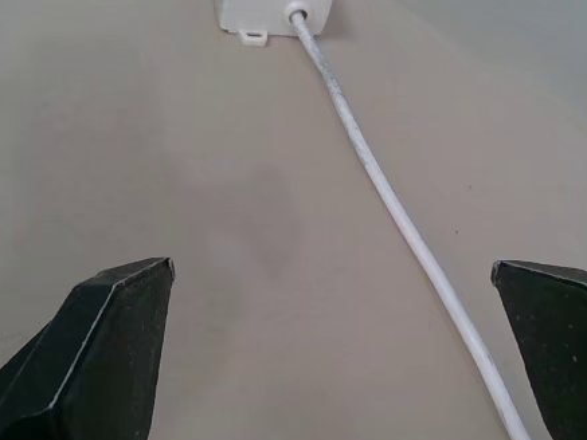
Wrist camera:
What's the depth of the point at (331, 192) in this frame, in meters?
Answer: About 0.254 m from the camera.
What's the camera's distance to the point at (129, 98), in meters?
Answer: That's 0.255 m.
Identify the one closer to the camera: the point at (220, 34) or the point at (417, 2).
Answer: The point at (220, 34), it seems.
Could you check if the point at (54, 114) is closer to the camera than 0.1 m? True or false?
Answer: false
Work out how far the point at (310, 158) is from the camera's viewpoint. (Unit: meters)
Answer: Approximately 0.262 m.
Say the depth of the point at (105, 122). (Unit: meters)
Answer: Its depth is about 0.245 m.
